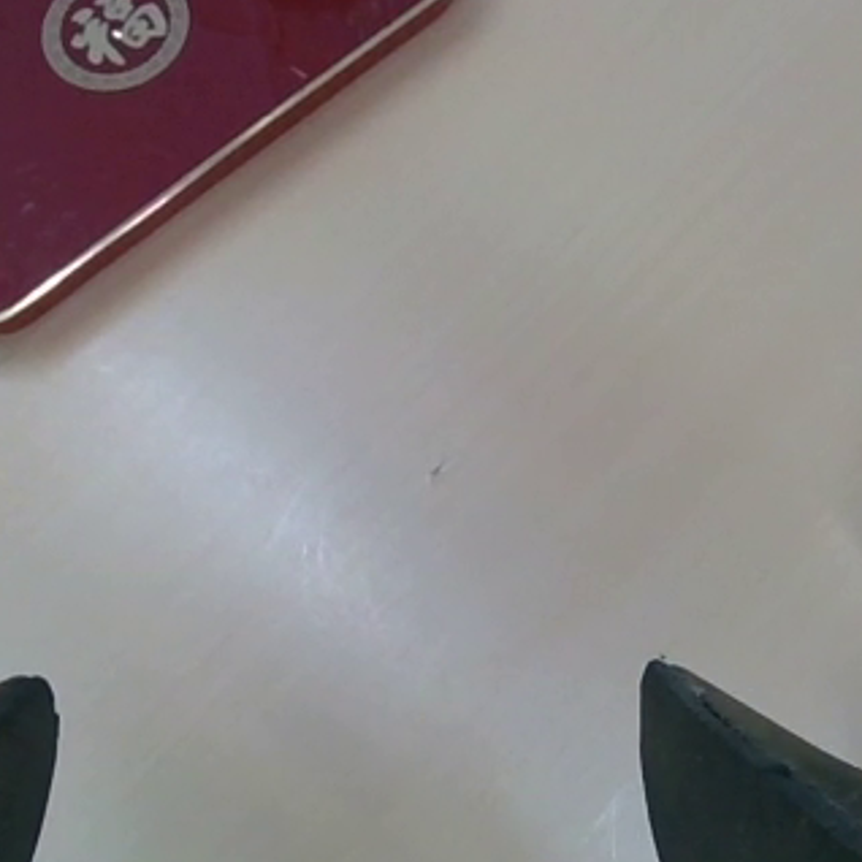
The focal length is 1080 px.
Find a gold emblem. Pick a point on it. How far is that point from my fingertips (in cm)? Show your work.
Where the fingertips would meet: pixel (344, 696), depth ≈ 14.9 cm
Gold emblem: pixel (120, 20), depth ≈ 39.3 cm
Forward = object depth − fingertip depth = 39.3 − 14.9 = 24.4 cm
Right of the fingertips ≈ -9.1 cm
Down from the fingertips ≈ -21.8 cm
Distance = √(forward² + right² + down²) = √(24.4² + (-9.1)² + (-21.8)²) = 34.0 cm
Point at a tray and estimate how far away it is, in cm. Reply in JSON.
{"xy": [6, 82], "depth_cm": 39.1}
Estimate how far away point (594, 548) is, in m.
0.333
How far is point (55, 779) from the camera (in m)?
0.329
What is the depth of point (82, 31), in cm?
39.3
